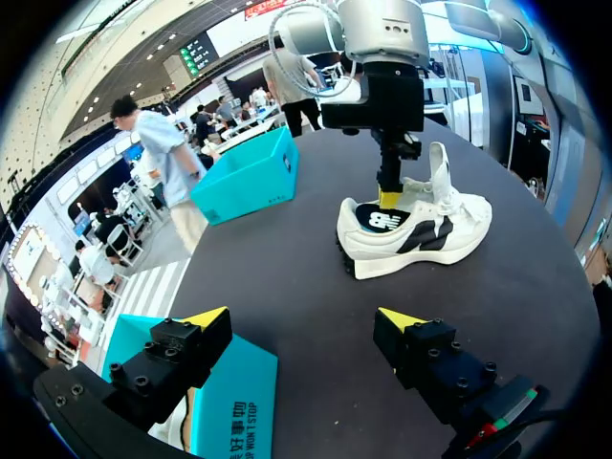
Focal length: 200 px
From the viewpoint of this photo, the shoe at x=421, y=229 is twenty-four centimetres away.
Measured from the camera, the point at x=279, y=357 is twenty-six centimetres away.
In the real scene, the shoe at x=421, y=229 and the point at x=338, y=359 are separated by twenty-one centimetres, point to point.
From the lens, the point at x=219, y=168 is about seventy-three centimetres away.
